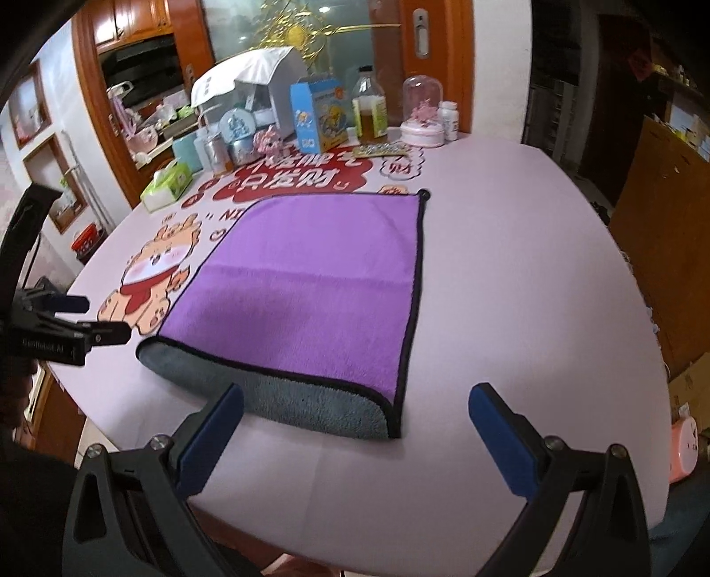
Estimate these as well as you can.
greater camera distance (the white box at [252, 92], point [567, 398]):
The white box at [252, 92].
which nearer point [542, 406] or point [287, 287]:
Point [542, 406].
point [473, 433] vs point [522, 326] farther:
Point [522, 326].
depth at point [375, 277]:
0.29 m.
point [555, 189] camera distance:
0.41 m.
